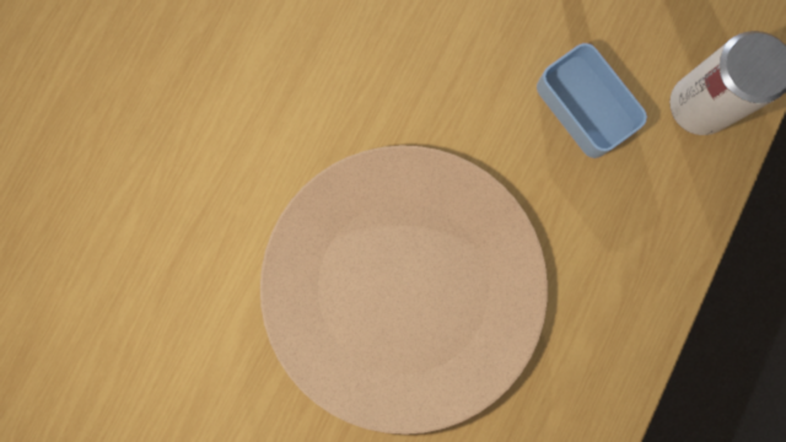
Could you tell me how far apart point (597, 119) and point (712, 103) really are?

roughly 0.116 metres

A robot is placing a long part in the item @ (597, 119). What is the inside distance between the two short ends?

roughly 0.099 metres

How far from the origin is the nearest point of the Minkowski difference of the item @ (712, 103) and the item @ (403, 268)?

roughly 0.191 metres

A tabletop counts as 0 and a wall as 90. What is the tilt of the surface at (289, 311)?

roughly 27°

